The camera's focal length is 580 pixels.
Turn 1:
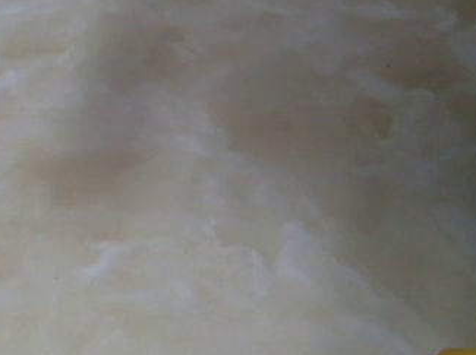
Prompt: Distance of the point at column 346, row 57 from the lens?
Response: 26.0 centimeters

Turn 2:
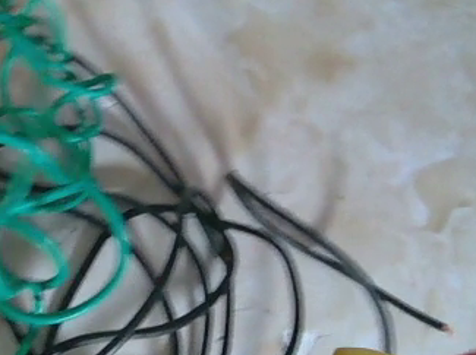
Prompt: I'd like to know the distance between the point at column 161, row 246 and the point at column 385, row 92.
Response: 14.6 centimeters

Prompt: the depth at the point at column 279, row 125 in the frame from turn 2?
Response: 25.6 centimeters

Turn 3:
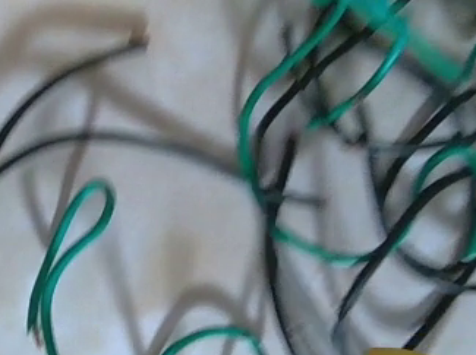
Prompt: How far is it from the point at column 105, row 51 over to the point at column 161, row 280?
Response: 7.1 centimeters

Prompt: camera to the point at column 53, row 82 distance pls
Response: 16.1 centimeters

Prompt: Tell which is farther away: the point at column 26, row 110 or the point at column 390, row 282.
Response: the point at column 390, row 282

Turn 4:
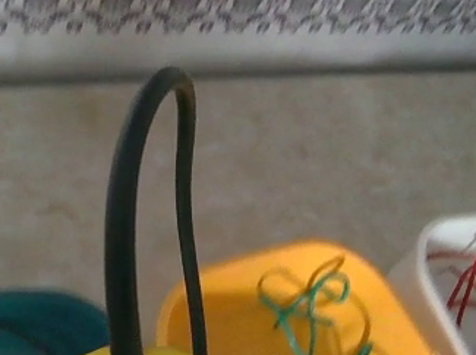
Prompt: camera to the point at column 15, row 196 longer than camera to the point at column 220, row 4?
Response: no

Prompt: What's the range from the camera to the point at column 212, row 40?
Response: 52.1 centimeters

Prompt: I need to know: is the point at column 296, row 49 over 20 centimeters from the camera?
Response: yes

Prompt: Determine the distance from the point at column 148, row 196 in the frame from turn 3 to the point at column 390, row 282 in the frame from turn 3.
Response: 8.6 centimeters

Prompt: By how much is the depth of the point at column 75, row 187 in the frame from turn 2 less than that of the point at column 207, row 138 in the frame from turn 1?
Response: 4.0 centimeters

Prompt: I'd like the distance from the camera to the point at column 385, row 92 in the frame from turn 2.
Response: 29.5 centimeters

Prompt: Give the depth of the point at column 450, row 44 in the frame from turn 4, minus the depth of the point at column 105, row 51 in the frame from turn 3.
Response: 52.0 centimeters

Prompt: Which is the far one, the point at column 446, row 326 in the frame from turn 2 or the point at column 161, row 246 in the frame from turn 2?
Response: the point at column 446, row 326 in the frame from turn 2

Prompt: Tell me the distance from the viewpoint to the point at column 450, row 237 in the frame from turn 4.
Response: 46.2 centimeters

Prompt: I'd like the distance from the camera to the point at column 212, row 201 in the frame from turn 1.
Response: 20.3 centimeters

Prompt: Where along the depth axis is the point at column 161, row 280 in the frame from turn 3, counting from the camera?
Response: 16.9 centimeters

